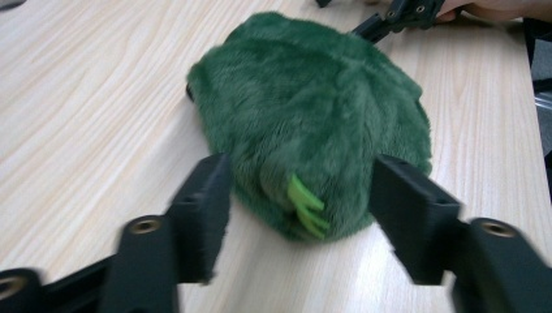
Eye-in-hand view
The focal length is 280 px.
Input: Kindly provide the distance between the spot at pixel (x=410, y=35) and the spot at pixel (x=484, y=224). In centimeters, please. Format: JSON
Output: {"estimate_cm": 27.6}
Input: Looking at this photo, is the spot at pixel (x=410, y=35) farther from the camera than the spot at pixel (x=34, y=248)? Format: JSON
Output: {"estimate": true}
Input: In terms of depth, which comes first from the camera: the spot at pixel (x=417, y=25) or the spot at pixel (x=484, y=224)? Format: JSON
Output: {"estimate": "spot at pixel (x=484, y=224)"}
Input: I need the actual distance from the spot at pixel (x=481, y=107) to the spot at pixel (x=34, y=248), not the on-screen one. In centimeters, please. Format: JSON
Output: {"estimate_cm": 34.3}
